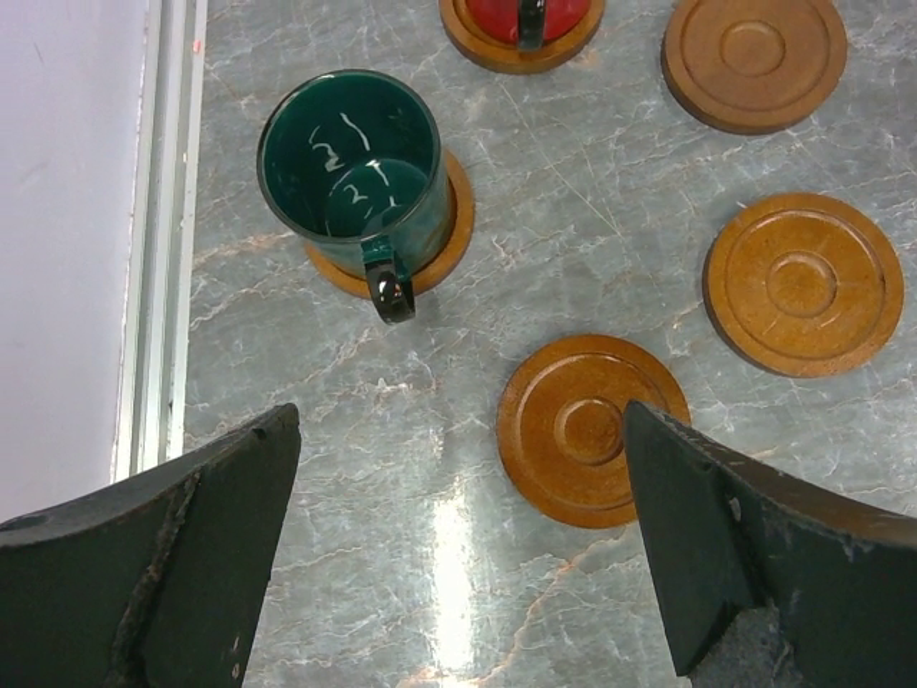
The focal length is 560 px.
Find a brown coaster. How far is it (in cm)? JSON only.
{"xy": [565, 400], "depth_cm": 32.4}
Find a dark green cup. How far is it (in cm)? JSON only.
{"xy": [351, 161], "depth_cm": 33.4}
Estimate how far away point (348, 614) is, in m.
0.323
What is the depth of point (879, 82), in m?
0.348
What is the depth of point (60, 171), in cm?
35.4
